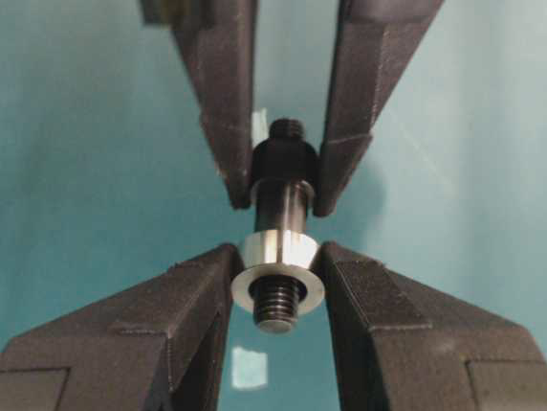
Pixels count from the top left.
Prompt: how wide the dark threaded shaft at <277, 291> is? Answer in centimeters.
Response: 1.0 cm.

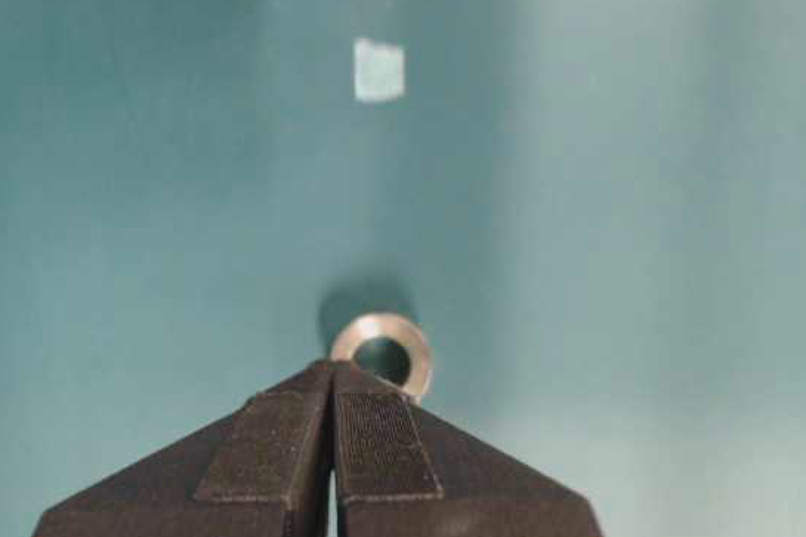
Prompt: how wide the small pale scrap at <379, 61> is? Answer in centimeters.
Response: 1.2 cm.

